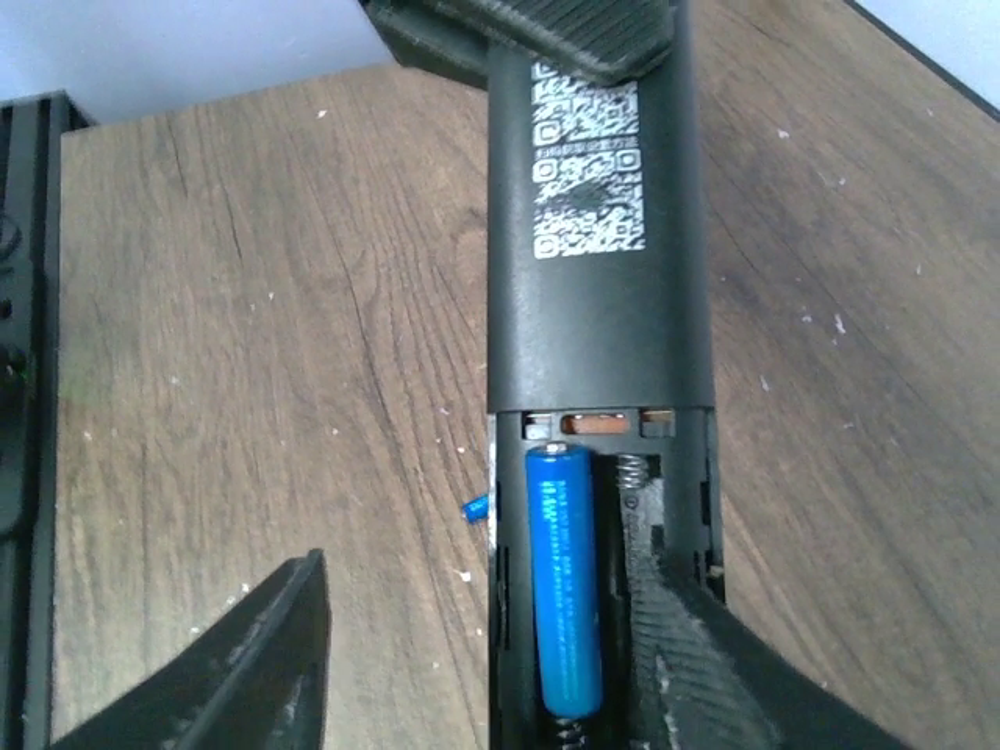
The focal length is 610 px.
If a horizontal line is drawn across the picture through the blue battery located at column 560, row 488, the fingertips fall below it.
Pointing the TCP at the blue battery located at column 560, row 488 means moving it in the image up.
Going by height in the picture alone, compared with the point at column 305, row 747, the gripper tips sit higher.
